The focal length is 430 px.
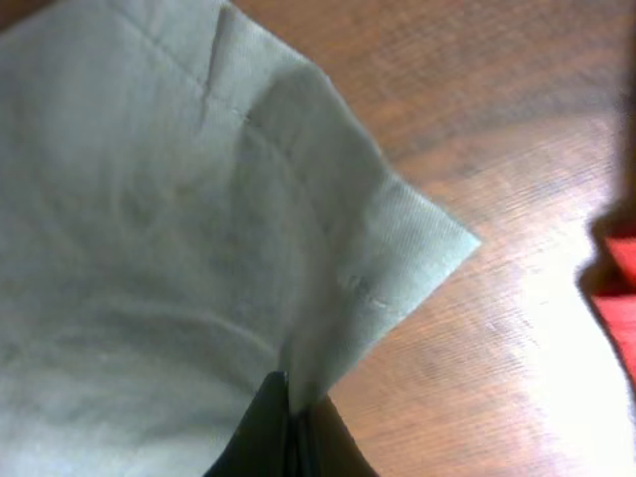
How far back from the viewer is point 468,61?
0.119 m

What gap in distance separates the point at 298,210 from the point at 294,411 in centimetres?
6.7

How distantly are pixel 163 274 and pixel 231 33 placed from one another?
0.078 m

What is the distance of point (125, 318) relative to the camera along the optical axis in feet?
0.476

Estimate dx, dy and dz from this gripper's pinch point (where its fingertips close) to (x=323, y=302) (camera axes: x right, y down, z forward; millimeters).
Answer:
(8, -14, 42)

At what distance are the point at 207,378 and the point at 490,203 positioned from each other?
108 mm

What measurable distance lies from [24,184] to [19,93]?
2.9cm

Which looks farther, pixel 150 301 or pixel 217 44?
pixel 150 301

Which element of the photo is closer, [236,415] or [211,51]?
[211,51]

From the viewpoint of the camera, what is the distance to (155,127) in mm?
128

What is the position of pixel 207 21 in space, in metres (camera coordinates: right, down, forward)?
(-0.032, -0.062, 0.120)

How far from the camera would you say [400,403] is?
145mm

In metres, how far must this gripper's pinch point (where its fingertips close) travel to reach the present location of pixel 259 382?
0.054

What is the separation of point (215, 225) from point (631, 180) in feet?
0.394

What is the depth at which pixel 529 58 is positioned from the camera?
4.65 inches

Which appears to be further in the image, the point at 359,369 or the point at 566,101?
the point at 359,369

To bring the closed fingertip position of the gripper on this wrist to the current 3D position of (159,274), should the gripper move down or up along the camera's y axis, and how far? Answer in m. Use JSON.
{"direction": "up", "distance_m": 0.022}

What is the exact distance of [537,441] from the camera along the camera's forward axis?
14.5cm

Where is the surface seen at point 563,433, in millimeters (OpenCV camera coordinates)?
(79, 63, 143)

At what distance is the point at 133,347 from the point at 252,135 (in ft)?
0.279

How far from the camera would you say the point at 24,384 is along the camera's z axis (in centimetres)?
15.6

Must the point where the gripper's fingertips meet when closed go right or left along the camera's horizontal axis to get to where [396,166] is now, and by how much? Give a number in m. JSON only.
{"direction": "right", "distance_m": 0.029}

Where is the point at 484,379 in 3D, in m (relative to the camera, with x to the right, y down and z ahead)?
(0.053, 0.045, 0.141)

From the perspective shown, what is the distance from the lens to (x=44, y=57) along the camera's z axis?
0.411 feet

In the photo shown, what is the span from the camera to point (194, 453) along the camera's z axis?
157 mm
